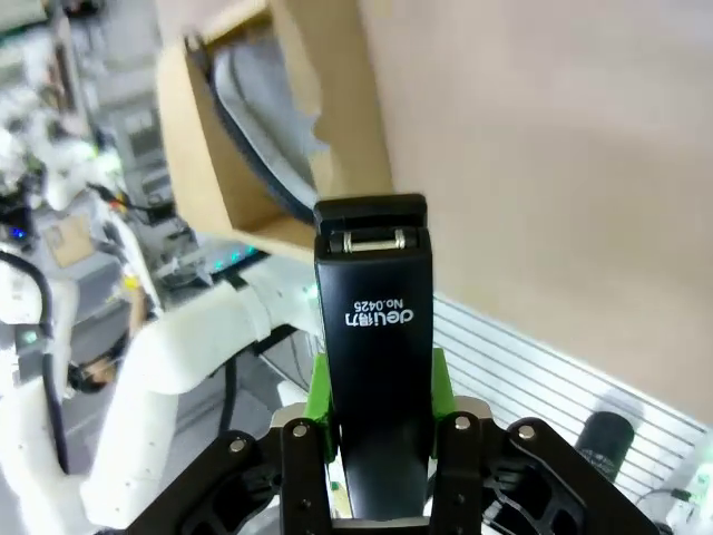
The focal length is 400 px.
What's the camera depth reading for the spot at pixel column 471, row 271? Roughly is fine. 35 centimeters, roughly.
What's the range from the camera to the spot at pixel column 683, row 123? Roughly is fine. 17 centimeters from the camera.
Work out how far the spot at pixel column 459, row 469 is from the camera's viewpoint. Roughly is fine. Around 8 centimeters.
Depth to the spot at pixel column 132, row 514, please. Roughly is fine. Approximately 47 centimeters.
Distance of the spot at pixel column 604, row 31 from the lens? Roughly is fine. I'd estimate 18 centimeters.
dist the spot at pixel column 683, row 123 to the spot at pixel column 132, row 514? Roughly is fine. Roughly 75 centimeters.
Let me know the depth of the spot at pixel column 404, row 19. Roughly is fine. 27 centimeters or so.
